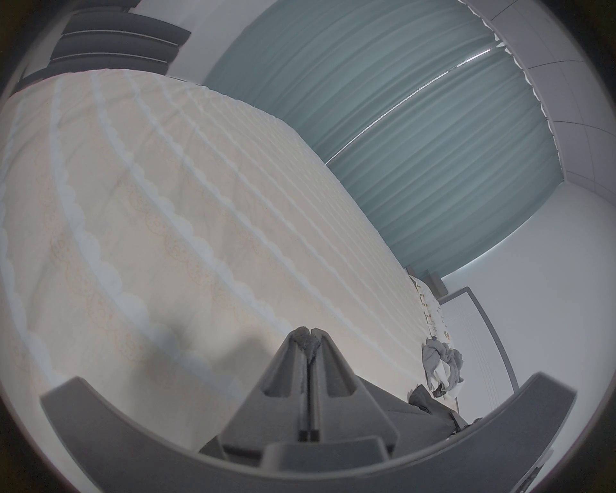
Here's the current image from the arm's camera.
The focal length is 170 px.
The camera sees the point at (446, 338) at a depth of 0.742 meters.
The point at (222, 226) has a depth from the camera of 0.178 meters.
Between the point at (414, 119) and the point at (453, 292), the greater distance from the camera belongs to the point at (453, 292).
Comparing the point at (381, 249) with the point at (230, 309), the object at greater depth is the point at (381, 249).
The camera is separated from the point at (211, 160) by 0.218 meters.
